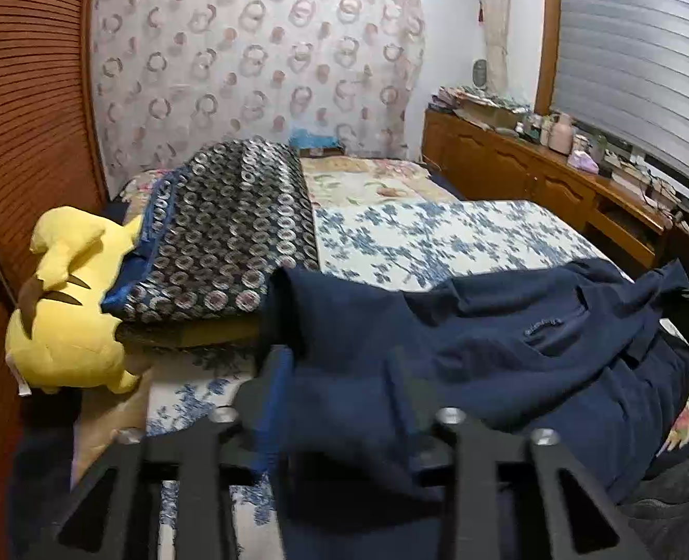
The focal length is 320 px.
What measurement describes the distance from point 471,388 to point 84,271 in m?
0.60

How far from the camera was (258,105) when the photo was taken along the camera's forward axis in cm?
179.8

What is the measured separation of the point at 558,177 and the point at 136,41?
2513 millimetres

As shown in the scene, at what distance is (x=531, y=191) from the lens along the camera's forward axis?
1423mm

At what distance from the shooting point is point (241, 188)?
0.34 metres

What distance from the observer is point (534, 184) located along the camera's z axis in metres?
1.40

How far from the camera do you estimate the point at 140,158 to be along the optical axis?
173.5 centimetres

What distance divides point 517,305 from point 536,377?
3.88 inches

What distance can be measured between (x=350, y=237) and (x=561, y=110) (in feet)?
6.56

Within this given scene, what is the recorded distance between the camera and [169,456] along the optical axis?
62mm

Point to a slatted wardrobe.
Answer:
(23, 99)

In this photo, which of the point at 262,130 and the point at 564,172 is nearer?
the point at 564,172

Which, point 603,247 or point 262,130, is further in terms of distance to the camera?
point 262,130

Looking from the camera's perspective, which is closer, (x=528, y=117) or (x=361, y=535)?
(x=361, y=535)

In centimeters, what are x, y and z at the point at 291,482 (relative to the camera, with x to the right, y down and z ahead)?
(-3.1, 12.4, 16.8)

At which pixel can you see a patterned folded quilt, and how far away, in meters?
[236,229], 0.289 meters

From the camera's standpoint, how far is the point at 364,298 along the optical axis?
0.24 meters

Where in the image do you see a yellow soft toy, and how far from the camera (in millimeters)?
(65, 313), 339 millimeters

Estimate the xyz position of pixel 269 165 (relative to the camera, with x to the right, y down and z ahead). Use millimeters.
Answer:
(-93, -143, 376)

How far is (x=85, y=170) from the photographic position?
0.82 meters
